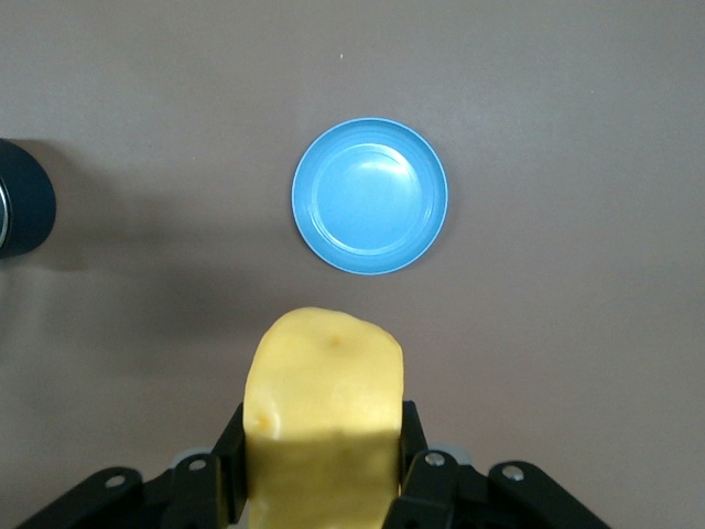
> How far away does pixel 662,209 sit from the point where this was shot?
55.2 centimetres
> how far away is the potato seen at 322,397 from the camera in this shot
12.9 centimetres
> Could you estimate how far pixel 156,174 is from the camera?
56.4 centimetres
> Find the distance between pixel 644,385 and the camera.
60.4 centimetres
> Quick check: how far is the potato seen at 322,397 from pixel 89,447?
70.2 centimetres
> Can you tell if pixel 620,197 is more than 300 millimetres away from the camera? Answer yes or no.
yes
